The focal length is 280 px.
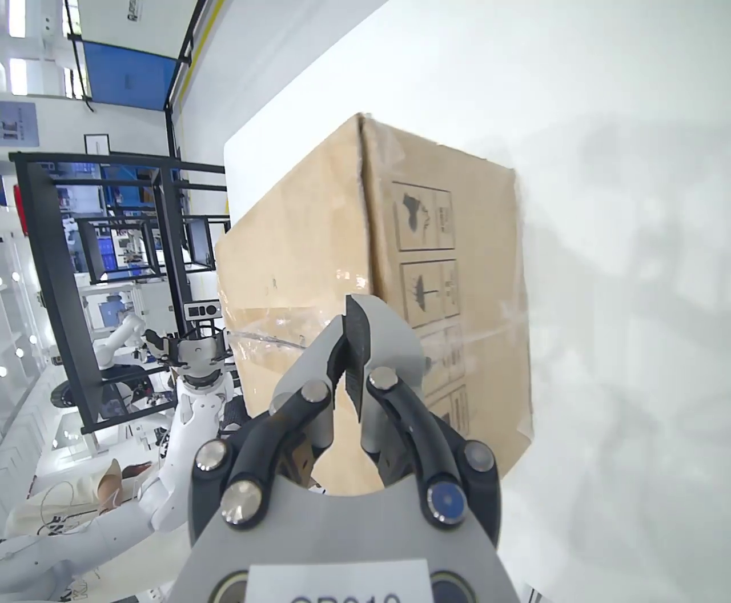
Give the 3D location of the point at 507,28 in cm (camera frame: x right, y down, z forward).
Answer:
(11.8, -22.1, 19.5)

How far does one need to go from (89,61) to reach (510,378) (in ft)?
15.004

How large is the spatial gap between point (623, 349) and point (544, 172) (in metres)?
0.140

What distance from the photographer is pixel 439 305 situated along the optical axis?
163 millimetres

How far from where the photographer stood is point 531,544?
26.3 centimetres

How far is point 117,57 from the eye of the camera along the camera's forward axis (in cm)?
256.3

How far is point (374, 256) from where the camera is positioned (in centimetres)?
13.9

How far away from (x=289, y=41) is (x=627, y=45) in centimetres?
193.1

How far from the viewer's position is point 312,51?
1.308 meters

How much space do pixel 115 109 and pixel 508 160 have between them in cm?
498.0

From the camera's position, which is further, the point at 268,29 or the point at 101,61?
the point at 101,61

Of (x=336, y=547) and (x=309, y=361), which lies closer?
(x=336, y=547)

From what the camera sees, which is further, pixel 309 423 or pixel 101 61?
pixel 101 61

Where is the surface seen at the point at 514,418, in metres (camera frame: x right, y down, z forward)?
(0.127, 0.091, 0.224)

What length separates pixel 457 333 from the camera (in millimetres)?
175

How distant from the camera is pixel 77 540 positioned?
44.5cm

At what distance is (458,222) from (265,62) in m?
2.235

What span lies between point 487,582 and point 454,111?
1.020 feet

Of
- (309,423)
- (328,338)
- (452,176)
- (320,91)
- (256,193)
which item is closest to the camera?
(309,423)

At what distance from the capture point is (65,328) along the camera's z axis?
75.6 centimetres

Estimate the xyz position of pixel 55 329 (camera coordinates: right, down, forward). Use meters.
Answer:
(-0.829, 0.057, 0.718)

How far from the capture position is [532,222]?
0.216 meters

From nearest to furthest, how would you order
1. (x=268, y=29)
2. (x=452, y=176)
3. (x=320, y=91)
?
(x=452, y=176), (x=320, y=91), (x=268, y=29)
